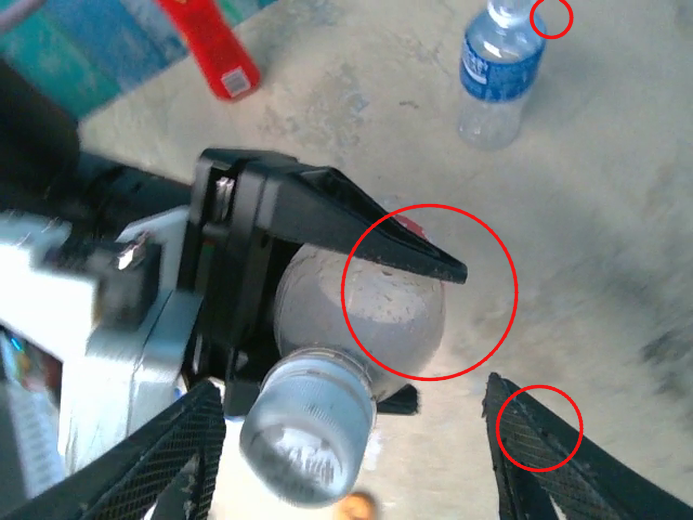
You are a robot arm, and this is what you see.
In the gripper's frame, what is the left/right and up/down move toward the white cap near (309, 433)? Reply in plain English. 1.0 cm to the left and 0.6 cm down in the gripper's own frame.
